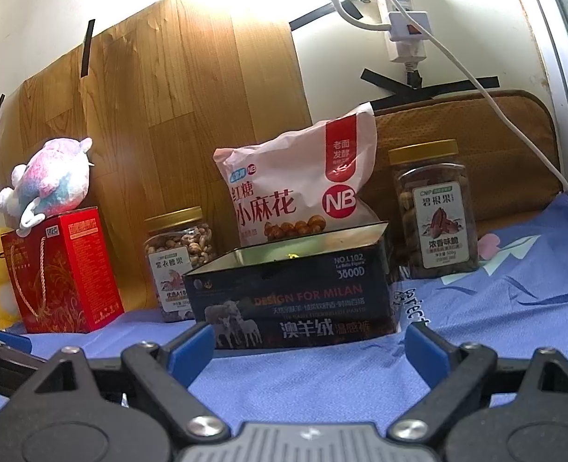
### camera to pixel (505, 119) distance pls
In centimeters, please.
33.0

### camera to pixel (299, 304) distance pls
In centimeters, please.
29.7

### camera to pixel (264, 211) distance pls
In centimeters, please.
45.9

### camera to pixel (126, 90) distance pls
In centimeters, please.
54.5

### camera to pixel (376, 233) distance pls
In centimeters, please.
36.7

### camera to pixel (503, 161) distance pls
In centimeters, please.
44.0

